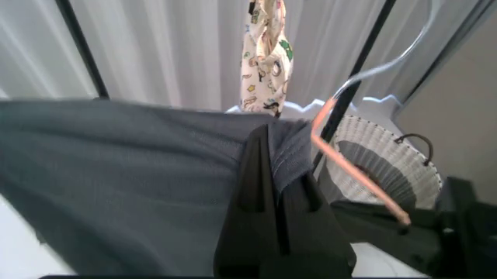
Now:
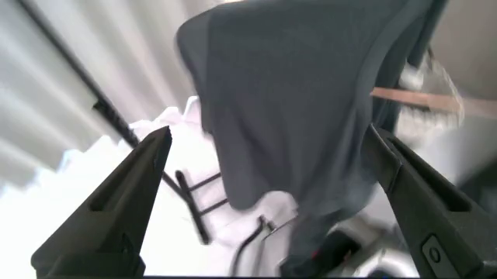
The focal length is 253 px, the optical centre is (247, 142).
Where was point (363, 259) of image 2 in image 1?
out of view
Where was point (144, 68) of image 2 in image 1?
[164, 71]
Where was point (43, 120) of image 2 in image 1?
[52, 85]
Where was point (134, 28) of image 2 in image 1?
[168, 34]
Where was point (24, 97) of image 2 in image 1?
[43, 59]
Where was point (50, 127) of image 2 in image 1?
[56, 94]
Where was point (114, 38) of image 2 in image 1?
[146, 36]
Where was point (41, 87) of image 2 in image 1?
[62, 56]
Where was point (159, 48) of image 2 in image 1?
[184, 59]
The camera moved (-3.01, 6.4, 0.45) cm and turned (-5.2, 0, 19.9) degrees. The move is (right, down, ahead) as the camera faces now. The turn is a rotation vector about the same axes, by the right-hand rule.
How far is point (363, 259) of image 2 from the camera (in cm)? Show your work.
In image 1: out of view, so can't triangulate
Depth by eye ≈ 46.0 cm
